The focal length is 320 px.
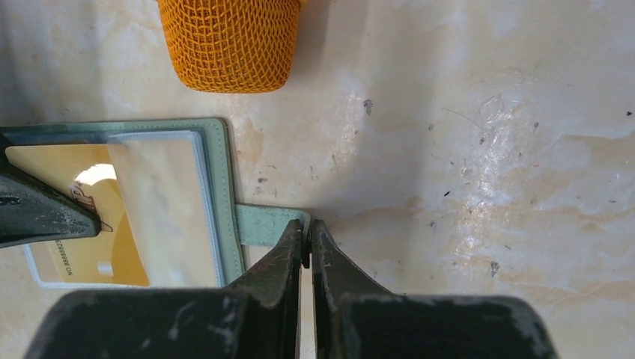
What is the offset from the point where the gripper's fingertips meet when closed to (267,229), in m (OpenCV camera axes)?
(-0.021, 0.003, 0.011)

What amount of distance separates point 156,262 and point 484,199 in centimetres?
17.1

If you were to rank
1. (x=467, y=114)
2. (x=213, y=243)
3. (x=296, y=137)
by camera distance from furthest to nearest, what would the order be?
(x=213, y=243), (x=296, y=137), (x=467, y=114)

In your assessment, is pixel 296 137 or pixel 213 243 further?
pixel 213 243

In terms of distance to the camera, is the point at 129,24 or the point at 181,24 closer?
the point at 181,24

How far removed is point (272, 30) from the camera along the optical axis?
0.338 feet

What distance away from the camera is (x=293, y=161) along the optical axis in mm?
147

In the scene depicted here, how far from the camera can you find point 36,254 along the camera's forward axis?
8.01 inches

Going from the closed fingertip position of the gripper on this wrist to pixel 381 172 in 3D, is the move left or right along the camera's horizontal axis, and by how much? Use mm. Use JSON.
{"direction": "right", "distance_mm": 31}

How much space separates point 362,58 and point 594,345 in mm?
149

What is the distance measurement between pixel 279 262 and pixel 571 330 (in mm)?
127

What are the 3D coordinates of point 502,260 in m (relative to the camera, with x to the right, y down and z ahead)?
(0.076, 0.032, 0.131)

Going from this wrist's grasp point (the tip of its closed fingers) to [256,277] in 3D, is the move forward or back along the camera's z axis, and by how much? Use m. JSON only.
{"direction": "back", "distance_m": 0.067}

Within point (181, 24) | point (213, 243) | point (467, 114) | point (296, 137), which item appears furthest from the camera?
point (213, 243)

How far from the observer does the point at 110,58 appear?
0.525 feet

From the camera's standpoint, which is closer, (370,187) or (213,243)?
(370,187)

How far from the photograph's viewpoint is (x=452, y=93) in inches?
4.72

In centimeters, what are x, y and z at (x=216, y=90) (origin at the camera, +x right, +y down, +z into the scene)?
(-3.5, -3.2, 11.2)

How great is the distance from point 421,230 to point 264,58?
0.303ft

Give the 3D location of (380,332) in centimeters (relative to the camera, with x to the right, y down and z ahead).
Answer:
(0.6, 1.4, 3.1)

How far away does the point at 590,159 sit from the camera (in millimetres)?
113

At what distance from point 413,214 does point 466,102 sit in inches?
1.91

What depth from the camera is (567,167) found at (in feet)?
0.379

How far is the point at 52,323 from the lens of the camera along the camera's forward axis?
0.032 metres

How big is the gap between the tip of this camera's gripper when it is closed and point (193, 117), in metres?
0.076

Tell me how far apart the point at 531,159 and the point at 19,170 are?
234 millimetres

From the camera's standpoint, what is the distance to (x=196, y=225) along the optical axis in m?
0.172
